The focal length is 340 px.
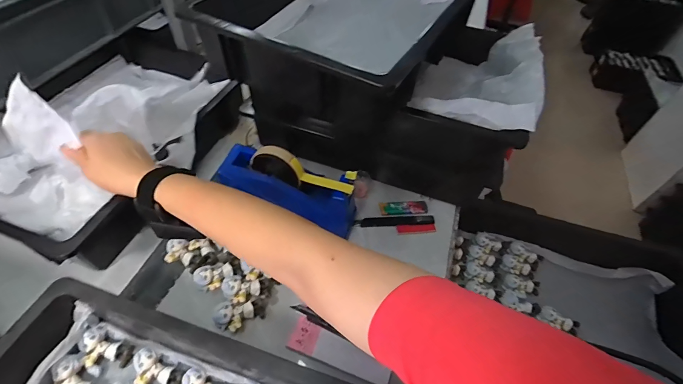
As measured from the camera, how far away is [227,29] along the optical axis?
0.413 metres

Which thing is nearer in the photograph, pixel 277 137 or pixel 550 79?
pixel 277 137

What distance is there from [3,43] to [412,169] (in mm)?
618

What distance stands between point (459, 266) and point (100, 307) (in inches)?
21.22

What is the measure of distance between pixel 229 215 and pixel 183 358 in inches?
7.89

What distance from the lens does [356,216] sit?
1.871 feet

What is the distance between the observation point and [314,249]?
30.8 centimetres

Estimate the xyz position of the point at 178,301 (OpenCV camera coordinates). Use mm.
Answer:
(-225, 152, 472)

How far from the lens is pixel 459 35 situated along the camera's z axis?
58.8 centimetres

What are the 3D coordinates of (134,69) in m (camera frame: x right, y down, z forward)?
(-0.444, -0.263, 0.734)

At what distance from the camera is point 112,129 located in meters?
0.500

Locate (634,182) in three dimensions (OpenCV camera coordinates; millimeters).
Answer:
(938, -30, 1093)

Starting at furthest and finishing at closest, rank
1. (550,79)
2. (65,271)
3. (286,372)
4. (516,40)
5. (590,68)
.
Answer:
(550,79) → (590,68) → (516,40) → (65,271) → (286,372)

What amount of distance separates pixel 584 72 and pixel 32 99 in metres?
1.391

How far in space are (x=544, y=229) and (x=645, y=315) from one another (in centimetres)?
18.4

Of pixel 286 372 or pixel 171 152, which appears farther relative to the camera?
pixel 171 152

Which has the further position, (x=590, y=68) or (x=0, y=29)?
(x=590, y=68)

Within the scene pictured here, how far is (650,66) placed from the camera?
91.7cm

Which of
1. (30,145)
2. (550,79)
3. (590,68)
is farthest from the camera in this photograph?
(550,79)

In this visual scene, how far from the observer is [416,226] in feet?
1.807

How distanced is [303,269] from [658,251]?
56.1 centimetres

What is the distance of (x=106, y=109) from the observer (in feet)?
1.605

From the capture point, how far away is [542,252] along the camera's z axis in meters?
0.625
